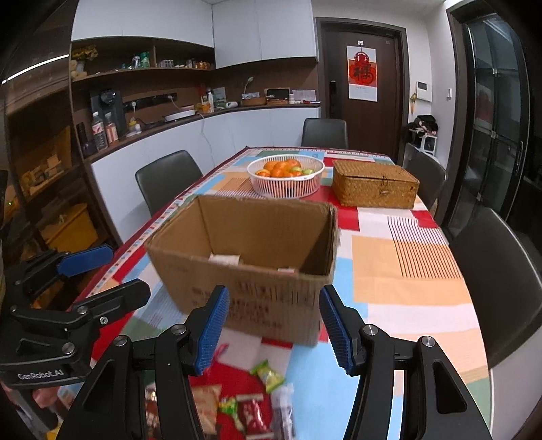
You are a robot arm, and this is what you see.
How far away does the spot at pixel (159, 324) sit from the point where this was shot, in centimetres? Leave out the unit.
29.6
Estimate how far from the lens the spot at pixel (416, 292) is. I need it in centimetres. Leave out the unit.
30.9
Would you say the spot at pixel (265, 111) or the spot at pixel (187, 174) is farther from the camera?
spot at pixel (265, 111)
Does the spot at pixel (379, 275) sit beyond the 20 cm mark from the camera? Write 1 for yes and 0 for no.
1
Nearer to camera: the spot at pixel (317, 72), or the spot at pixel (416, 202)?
spot at pixel (416, 202)
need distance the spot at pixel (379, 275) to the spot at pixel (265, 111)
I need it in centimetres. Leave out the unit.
192.4
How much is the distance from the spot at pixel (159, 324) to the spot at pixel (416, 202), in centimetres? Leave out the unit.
76.4
